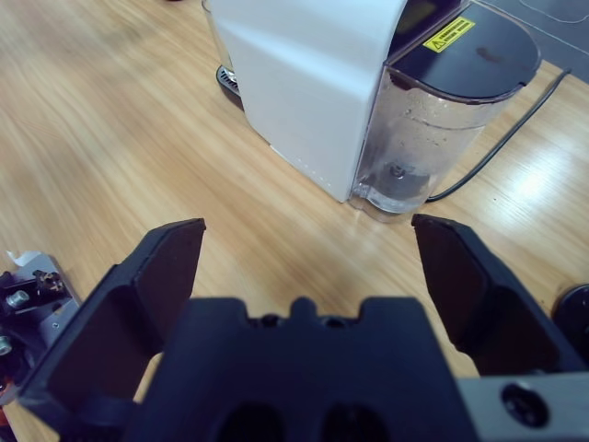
The camera sees the yellow warning label near column 446, row 34 at a depth of 175 millimetres.
The 3D distance between pixel column 132, row 85 and the yellow warning label near column 446, row 34 comes to 430 millimetres.
Looking at pixel column 132, row 85 and pixel column 301, row 140, the camera sits closer to pixel column 301, row 140.
